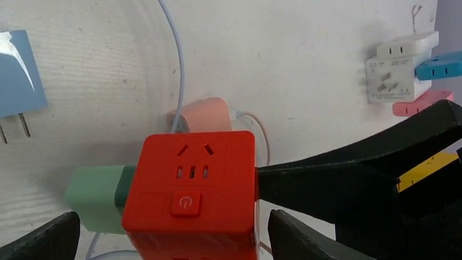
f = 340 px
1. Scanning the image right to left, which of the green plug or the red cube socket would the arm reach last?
The green plug
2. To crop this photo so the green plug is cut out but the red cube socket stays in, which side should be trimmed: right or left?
Left
